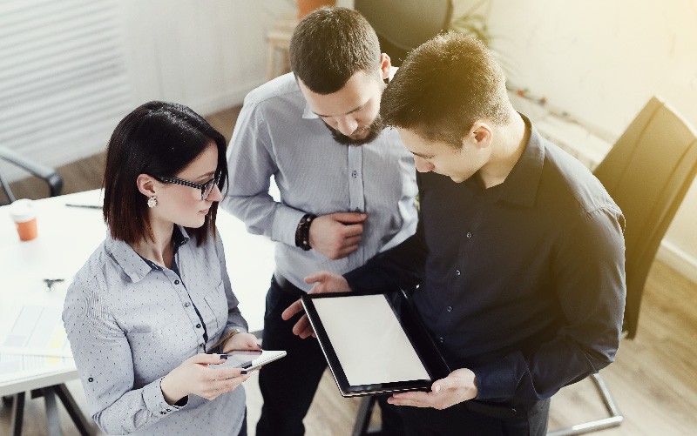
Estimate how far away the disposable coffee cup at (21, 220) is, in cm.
220.1
